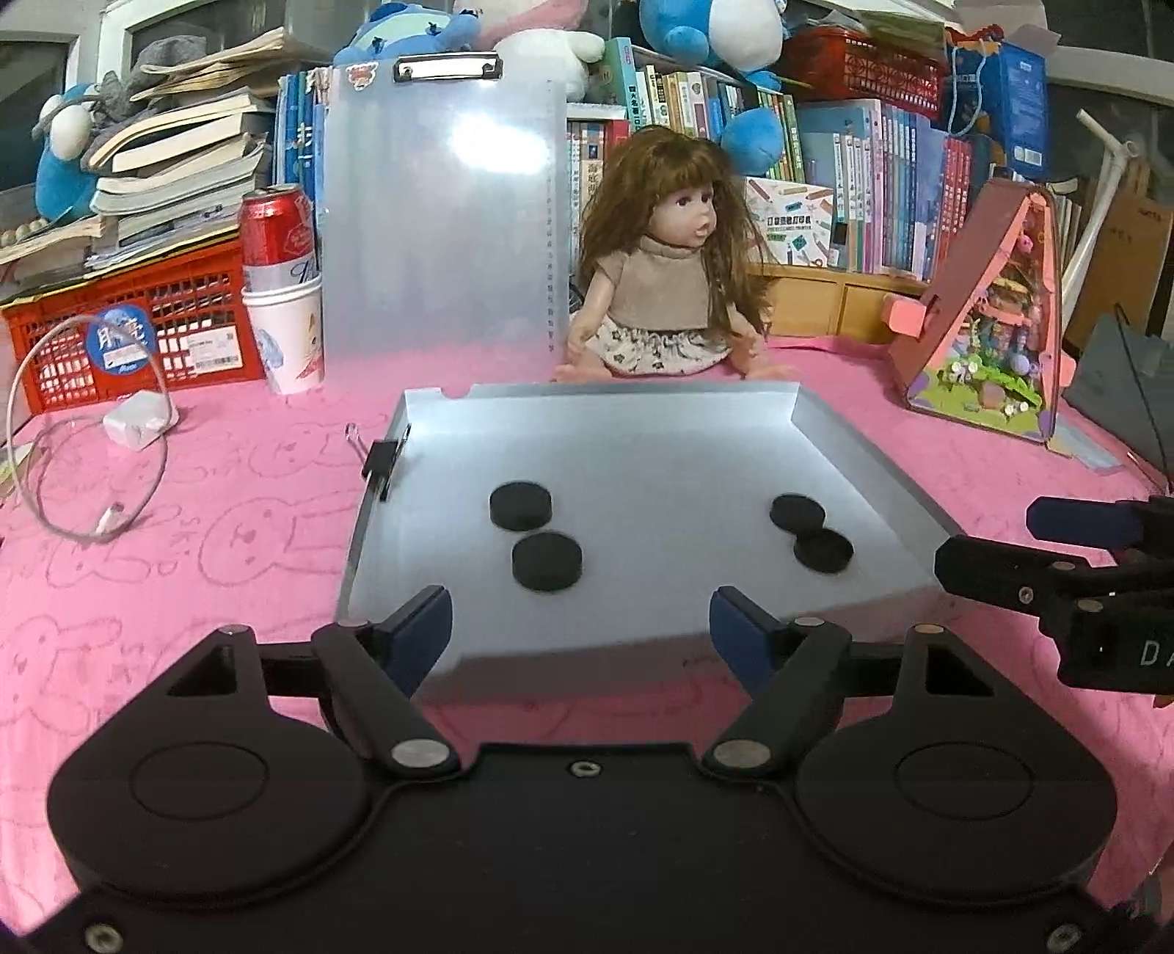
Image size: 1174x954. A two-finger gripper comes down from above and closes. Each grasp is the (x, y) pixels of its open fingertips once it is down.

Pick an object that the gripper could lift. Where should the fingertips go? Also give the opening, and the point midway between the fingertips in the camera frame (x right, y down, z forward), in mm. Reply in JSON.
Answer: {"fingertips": [[764, 533], [836, 519]], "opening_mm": 54, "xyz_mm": [127, 37, 300]}

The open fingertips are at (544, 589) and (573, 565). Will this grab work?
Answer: No

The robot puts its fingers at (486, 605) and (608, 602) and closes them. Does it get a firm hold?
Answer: No

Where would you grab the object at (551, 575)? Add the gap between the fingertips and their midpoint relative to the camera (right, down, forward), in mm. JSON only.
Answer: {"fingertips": [[490, 569], [604, 569]], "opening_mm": 55, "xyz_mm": [-18, 52, 262]}

